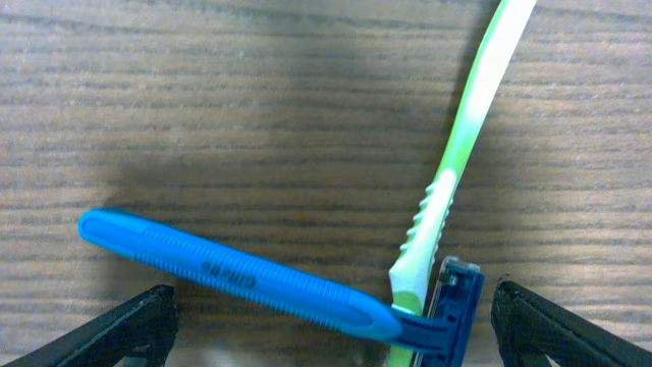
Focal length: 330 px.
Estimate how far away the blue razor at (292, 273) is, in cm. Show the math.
True size ≈ 11.8 cm
Opposite edges: (81, 219), (471, 319)
Size in the image = sqrt((471 - 81)^2 + (319 - 219)^2) = 403 px
Depth = focal length * true size / size in the image = 330 * 11.8 / 403 = 9.7 cm
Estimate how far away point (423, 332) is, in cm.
9.5
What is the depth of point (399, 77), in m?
0.11
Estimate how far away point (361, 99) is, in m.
0.11
